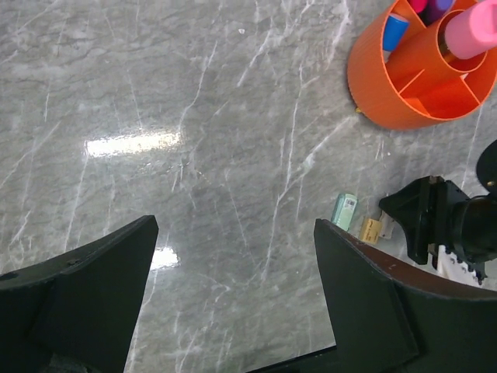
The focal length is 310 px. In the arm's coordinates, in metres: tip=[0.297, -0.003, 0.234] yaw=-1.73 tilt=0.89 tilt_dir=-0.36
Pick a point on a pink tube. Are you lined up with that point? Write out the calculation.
Pink tube: at (475, 29)
Spot straight below the gripper: (199, 199)
Offset right in the image ≈ 0.228 m
Offset up in the image ≈ 0.160 m
Image right, in the arm's axes = (cos(yaw), sin(yaw)) = (cos(-1.73), sin(-1.73)) = (-0.159, -0.987)
Image up, in the arm's axes = (-sin(yaw), cos(yaw)) = (0.987, -0.159)
Move = offset right × image right + offset up × image up = 0.228 × (-0.159, -0.987) + 0.160 × (0.987, -0.159) = (0.122, -0.250) m
Goal = tip + move = (0.297, -0.003) + (0.122, -0.250) = (0.419, -0.253) m
Distance to move = √(0.122² + (-0.250)²) = 0.278 m
Lined up (within 0.02 m)? 0.278 ≥ 0.02, so no
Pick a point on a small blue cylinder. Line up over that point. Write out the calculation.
Small blue cylinder: at (397, 30)
Spot straight below the gripper: (199, 199)
Offset right in the image ≈ 0.199 m
Offset up in the image ≈ 0.186 m
Image right, in the arm's axes = (cos(yaw), sin(yaw)) = (cos(-1.73), sin(-1.73)) = (-0.159, -0.987)
Image up, in the arm's axes = (-sin(yaw), cos(yaw)) = (0.987, -0.159)
Move = offset right × image right + offset up × image up = 0.199 × (-0.159, -0.987) + 0.186 × (0.987, -0.159) = (0.152, -0.226) m
Goal = tip + move = (0.297, -0.003) + (0.152, -0.226) = (0.449, -0.229) m
Distance to move = √(0.152² + (-0.226)²) = 0.272 m
Lined up already (within 0.02 m)? 0.272 ≥ 0.02, so no
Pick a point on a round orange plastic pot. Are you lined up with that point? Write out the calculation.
Round orange plastic pot: at (380, 85)
Spot straight below the gripper: (199, 199)
Offset right in the image ≈ 0.187 m
Offset up in the image ≈ 0.128 m
Image right, in the arm's axes = (cos(yaw), sin(yaw)) = (cos(-1.73), sin(-1.73)) = (-0.159, -0.987)
Image up, in the arm's axes = (-sin(yaw), cos(yaw)) = (0.987, -0.159)
Move = offset right × image right + offset up × image up = 0.187 × (-0.159, -0.987) + 0.128 × (0.987, -0.159) = (0.097, -0.205) m
Goal = tip + move = (0.297, -0.003) + (0.097, -0.205) = (0.394, -0.208) m
Distance to move = √(0.097² + (-0.205)²) = 0.227 m
Lined up (within 0.02 m)? 0.227 ≥ 0.02, so no
